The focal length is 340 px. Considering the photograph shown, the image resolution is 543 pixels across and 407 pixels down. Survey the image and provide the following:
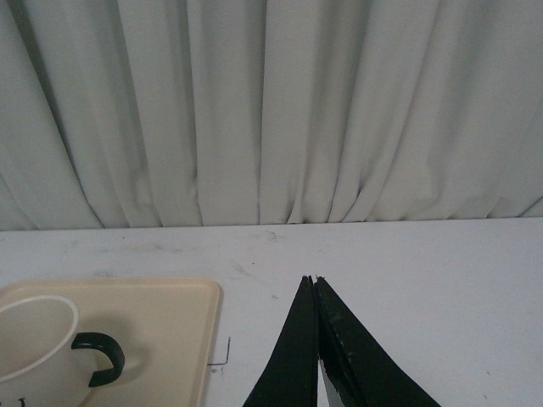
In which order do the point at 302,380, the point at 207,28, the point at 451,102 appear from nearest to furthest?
the point at 302,380 → the point at 207,28 → the point at 451,102

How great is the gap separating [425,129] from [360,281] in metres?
0.245

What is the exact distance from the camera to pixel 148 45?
1.346 ft

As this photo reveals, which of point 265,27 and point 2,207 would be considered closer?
point 265,27

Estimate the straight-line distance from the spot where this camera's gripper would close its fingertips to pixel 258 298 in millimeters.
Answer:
373

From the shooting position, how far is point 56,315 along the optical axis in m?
0.347

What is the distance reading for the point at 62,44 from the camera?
0.420 meters

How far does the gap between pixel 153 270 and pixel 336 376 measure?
1.562ft

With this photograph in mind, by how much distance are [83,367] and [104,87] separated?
1.098ft

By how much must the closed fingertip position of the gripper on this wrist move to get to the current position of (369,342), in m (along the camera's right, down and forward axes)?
(0.013, 0.006, -0.029)

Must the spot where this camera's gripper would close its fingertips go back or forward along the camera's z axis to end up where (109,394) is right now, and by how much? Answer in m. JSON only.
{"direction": "forward", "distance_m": 0.238}

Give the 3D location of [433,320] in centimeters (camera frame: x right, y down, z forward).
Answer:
(20.6, 14.4, 42.5)

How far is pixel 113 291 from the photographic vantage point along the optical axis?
1.538ft

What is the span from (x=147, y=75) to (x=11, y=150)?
243 mm

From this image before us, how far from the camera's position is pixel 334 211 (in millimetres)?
590

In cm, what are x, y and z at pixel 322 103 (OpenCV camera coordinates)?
(7.2, -14.8, 47.9)

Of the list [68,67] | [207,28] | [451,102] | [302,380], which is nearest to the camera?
[302,380]

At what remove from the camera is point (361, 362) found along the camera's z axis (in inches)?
2.59

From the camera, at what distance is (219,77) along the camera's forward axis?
1.440 feet

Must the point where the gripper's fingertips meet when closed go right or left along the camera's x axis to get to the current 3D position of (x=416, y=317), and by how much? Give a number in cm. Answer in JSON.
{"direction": "right", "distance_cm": 17.7}

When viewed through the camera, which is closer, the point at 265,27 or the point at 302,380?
the point at 302,380

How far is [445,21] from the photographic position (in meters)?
0.418

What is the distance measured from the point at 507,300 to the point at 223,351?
15.04 inches

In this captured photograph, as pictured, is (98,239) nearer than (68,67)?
No

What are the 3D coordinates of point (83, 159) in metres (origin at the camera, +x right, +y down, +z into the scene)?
(-0.286, -0.073, 0.510)

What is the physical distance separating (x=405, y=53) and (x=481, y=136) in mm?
191

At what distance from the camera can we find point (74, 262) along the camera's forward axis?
52.3cm
